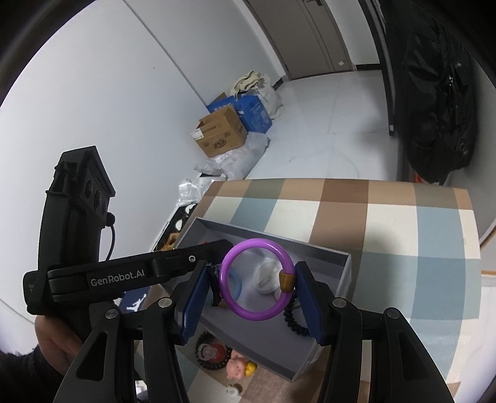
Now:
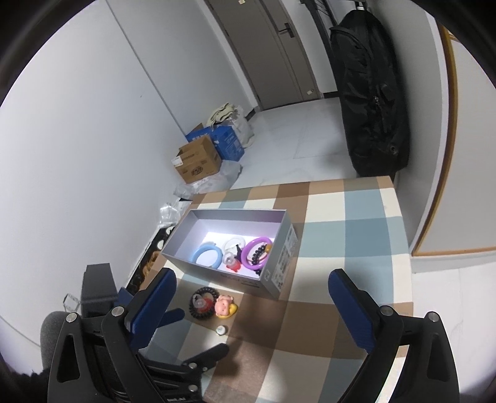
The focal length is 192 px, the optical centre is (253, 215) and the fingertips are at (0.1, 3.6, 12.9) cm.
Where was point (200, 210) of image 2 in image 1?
[209, 220]
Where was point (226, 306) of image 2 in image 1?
[241, 369]
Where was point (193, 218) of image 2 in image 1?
[201, 227]
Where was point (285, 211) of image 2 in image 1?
[348, 255]
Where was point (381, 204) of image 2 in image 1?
[460, 236]
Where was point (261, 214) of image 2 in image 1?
[313, 250]
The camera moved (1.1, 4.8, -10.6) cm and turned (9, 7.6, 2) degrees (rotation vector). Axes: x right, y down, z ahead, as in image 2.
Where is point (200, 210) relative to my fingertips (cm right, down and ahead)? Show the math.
Same point in image 1: (209, 220)
Lens distortion: small
Corrected for the turn = (209, 220) rotated by (-9, -7.6, -2) degrees = (181, 254)
Shift in y = 254 − 210 = 44 px
Pixels from centre = 254 − 215 = 39 px
Depth = (focal length × move down − pixels from centre × move ahead) / shift = (192 × 4.8 − 39 × (-10.6)) / 44 = (921.6 − (-413.4)) / 44 = 1335 / 44 = 30.3 cm
Right of the camera ≈ -8.5 cm
Down from the camera ≈ -0.9 cm
Offset = (right, down, depth) − fingertips = (-8.5, -0.9, 30.3) − (0.1, 3.6, 12.9) = (-8.6, -4.5, 17.4) cm
Between the fingers? no
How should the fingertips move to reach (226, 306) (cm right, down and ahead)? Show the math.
Same point in image 1: (241, 369)
Lens distortion: too large to triangulate
Estimated depth ≈ 21.1 cm
Right of the camera ≈ -3.3 cm
Down from the camera ≈ 11.0 cm
Offset = (right, down, depth) − fingertips = (-3.3, 11.0, 21.1) − (0.1, 3.6, 12.9) = (-3.4, 7.4, 8.2) cm
Between the fingers? no
